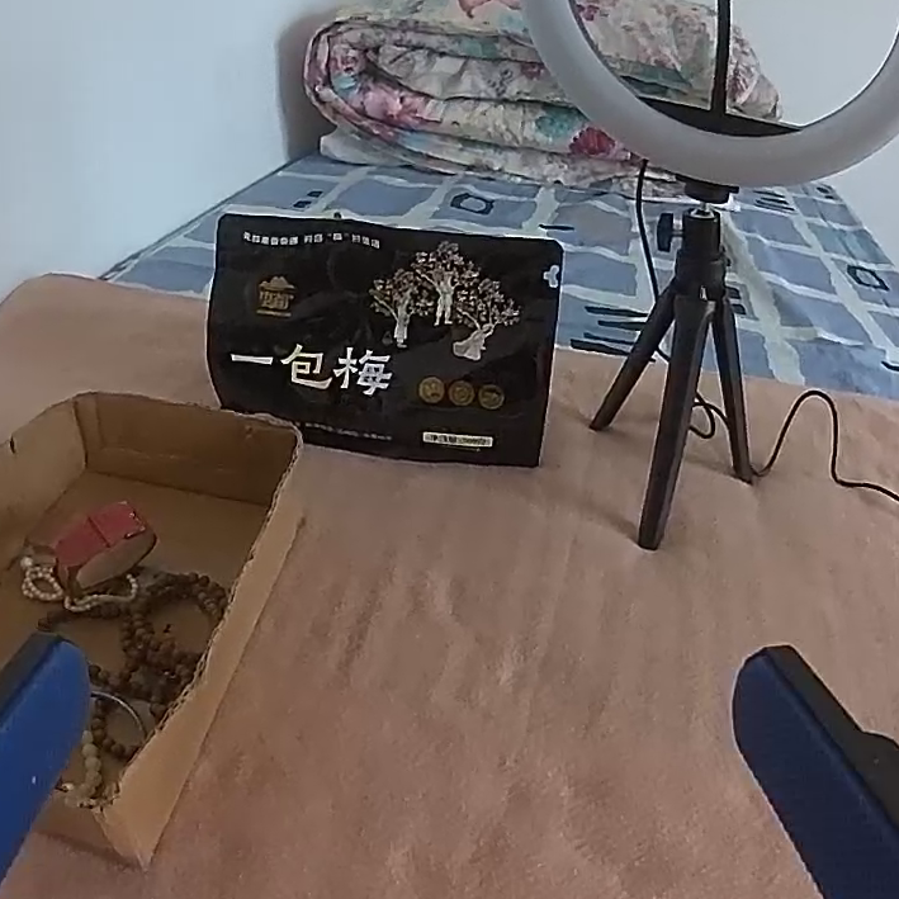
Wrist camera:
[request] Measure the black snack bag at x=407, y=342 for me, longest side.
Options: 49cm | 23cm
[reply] 23cm
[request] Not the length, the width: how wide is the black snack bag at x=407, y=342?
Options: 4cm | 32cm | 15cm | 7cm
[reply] 15cm
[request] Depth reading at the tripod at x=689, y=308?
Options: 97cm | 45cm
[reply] 45cm
